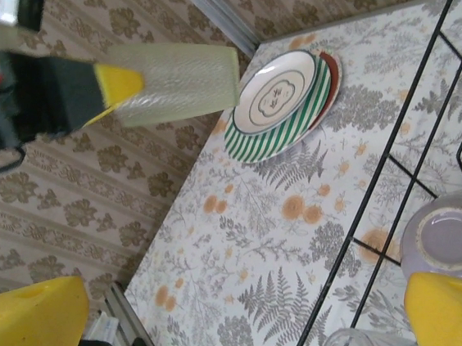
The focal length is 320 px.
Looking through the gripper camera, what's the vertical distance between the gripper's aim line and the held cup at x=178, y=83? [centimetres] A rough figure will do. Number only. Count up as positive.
+2
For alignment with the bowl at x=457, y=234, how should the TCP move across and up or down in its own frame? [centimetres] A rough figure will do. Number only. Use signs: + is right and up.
+16, -8
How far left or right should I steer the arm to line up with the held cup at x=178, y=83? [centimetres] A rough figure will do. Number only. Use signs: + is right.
-6
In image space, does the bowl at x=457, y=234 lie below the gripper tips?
no
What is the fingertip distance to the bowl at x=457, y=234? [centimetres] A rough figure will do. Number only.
22
